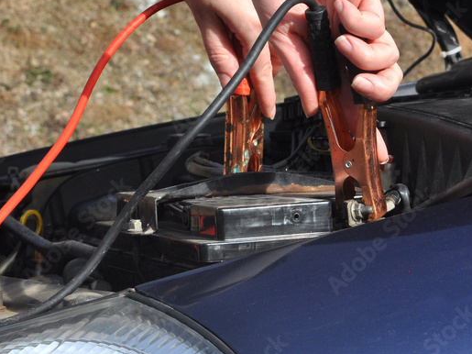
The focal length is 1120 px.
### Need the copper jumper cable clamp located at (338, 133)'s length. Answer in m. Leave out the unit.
0.157

